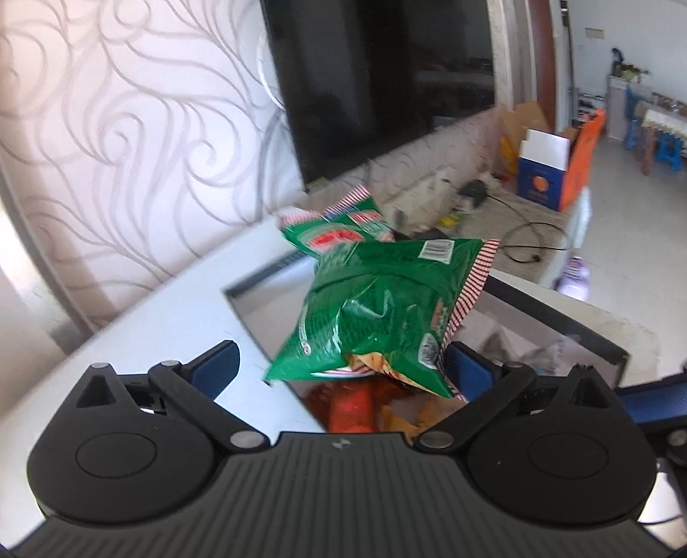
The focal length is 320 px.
Operator: Tell me the distance from the viewpoint to pixel column 116, row 231. Give it in centimeters.
Robot: 41.4
Operator: Can you estimate how far pixel column 302, row 175 is from pixel column 390, row 203? Give it in centimeters.
Robot: 38.2
Operator: 20 centimetres — is pixel column 302, row 92 closer than that to the camera? Write 1 for yes and 0 for no.
Robot: 0
Operator: how far is pixel column 152, row 195 from pixel column 302, row 92 in real life
Give it in centimeters.
Robot: 29.6
Operator: What is the distance between pixel column 354, row 156 and pixel column 116, row 231, measured point to point? Give it in centimeters.
Robot: 45.7
Operator: From the camera's point of view, is pixel column 354, row 156 more than 90 centimetres away? Write 1 for yes and 0 for no.
Robot: 0
Operator: Does pixel column 302, row 175 appear deeper in the image than pixel column 390, row 203? Write 1 for yes and 0 for no.
Robot: 0
Operator: Please tell me the depth of pixel column 329, row 35 as seen from the camera. Give it in centimeters.
Robot: 45.7
